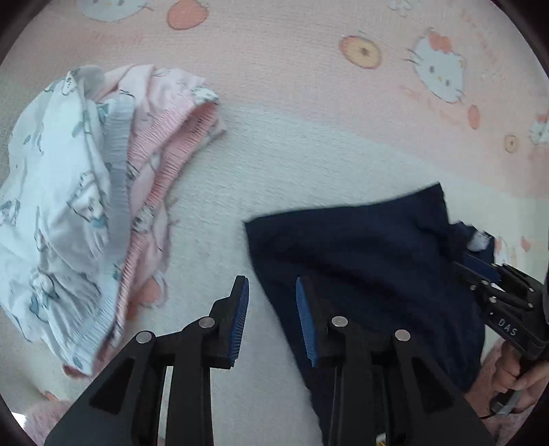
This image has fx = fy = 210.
Input: Tell me the distance from the camera to the surface at x=275, y=363. Measure in inches. Format: JSON
Output: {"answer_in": 6.0}
Input: The surface at x=385, y=165 or the navy garment at x=360, y=247: which one is farther away from the camera? Format: JSON
Output: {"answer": "surface at x=385, y=165"}
Input: How far would I have to move to get from the surface at x=243, y=390 to the navy garment at x=360, y=247 in a straight line, in inches? Format: JSON
Output: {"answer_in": 6.2}
Input: Which object has the greater depth, the surface at x=428, y=151 or the surface at x=243, y=390? Format: JSON
Output: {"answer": "surface at x=428, y=151"}
Input: What is the distance between the surface at x=219, y=203 and the surface at x=275, y=363, measured point to point, in inches? Format: JSON
Output: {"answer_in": 5.7}
Input: I'd like the distance from the camera to the surface at x=219, y=203. Measure in inches. Format: JSON
Output: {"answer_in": 6.8}
